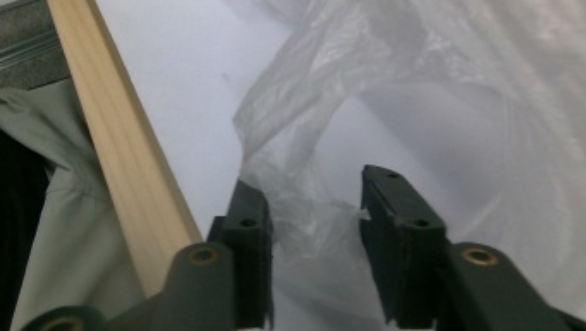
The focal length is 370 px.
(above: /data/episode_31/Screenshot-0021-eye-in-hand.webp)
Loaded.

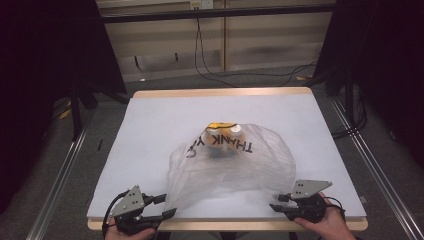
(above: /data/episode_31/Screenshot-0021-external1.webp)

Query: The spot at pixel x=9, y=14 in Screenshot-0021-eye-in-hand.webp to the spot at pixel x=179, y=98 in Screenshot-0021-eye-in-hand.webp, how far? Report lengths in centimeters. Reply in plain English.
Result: Going straight from the spot at pixel x=9, y=14 in Screenshot-0021-eye-in-hand.webp to the spot at pixel x=179, y=98 in Screenshot-0021-eye-in-hand.webp covers 165.0 cm.
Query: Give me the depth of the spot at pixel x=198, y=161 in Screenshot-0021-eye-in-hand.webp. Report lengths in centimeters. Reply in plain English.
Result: Seen from the camera, the spot at pixel x=198, y=161 in Screenshot-0021-eye-in-hand.webp lies at a depth of 14.1 cm.
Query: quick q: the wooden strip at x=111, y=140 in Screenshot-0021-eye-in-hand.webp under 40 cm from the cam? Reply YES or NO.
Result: YES
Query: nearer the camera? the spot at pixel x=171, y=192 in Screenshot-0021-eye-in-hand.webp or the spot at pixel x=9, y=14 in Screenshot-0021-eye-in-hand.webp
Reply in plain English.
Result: Out of the spot at pixel x=171, y=192 in Screenshot-0021-eye-in-hand.webp and the spot at pixel x=9, y=14 in Screenshot-0021-eye-in-hand.webp, closest to the camera is the spot at pixel x=171, y=192 in Screenshot-0021-eye-in-hand.webp.
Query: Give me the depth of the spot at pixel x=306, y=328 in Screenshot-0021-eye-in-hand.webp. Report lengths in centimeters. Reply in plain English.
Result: Seen from the camera, the spot at pixel x=306, y=328 in Screenshot-0021-eye-in-hand.webp lies at a depth of 10.3 cm.
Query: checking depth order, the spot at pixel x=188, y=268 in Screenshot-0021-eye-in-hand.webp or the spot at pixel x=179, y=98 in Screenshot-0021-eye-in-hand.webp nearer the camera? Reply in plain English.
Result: When the spot at pixel x=188, y=268 in Screenshot-0021-eye-in-hand.webp and the spot at pixel x=179, y=98 in Screenshot-0021-eye-in-hand.webp are compared by distance to the camera, the closer is the spot at pixel x=188, y=268 in Screenshot-0021-eye-in-hand.webp.
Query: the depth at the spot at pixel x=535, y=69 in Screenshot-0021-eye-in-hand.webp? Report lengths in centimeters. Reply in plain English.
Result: In camera coordinates, the spot at pixel x=535, y=69 in Screenshot-0021-eye-in-hand.webp has a depth of 17.0 cm.
